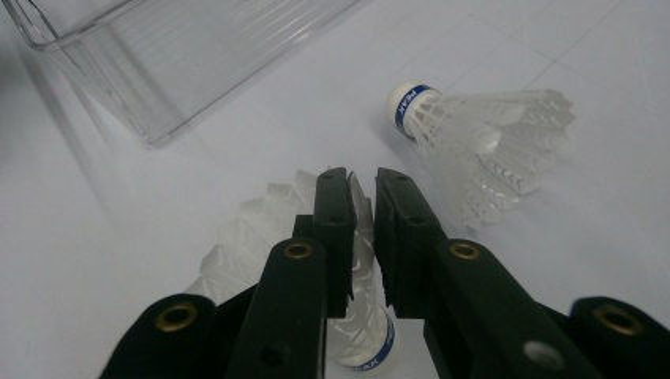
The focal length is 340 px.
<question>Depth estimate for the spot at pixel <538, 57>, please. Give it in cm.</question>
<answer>19.9cm</answer>
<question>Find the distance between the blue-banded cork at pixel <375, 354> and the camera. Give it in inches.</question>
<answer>4.7in</answer>
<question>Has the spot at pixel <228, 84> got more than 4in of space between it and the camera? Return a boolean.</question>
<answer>true</answer>
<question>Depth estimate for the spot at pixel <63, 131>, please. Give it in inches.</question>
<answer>8.8in</answer>
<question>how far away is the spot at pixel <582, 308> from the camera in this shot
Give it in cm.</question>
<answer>5.8cm</answer>
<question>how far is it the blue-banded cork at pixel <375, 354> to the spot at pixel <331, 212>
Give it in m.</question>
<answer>0.064m</answer>
